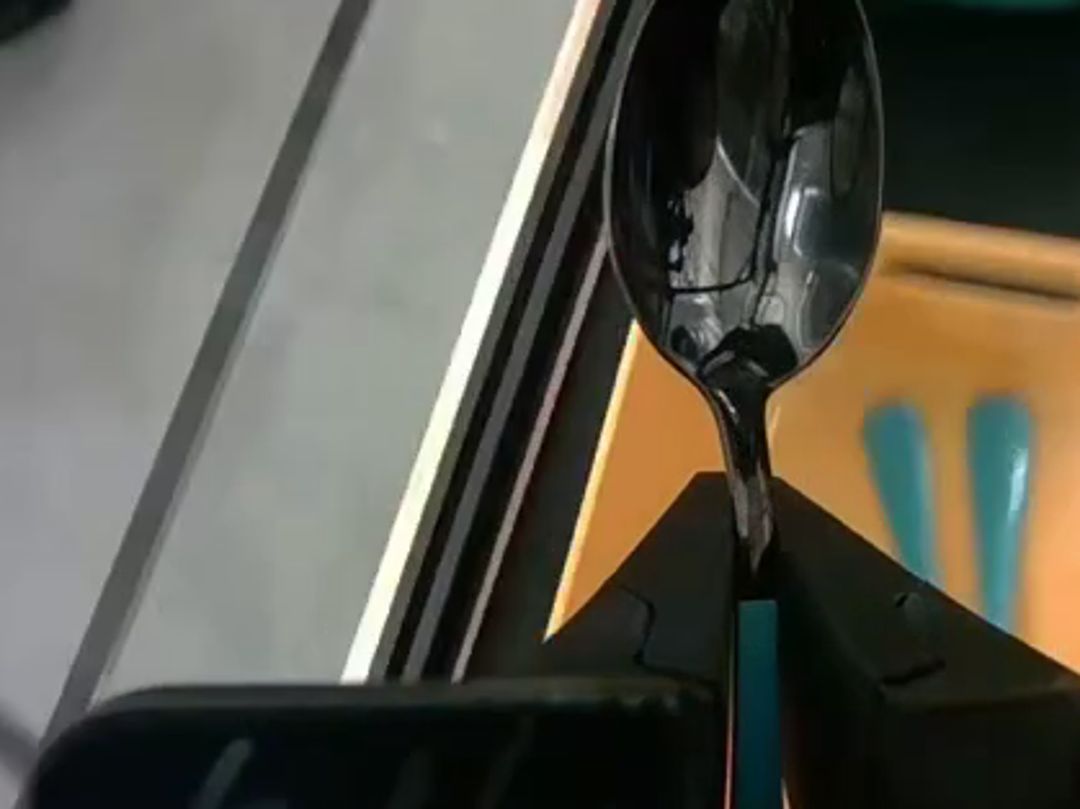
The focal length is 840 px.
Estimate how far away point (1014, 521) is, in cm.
22.7
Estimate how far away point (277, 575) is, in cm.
131.1
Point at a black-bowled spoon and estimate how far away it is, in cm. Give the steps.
Location: (751, 150)
Edges: (611, 238), (874, 253)
Span in pixels = √((874 - 611)² + (253 - 238)²) = 263 px
True span ≈ 3.0 cm
Distance from the camera = focal length · true span / span in pixels = 840 · 3.0 / 263 = 9.6 cm
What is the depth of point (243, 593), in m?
1.325
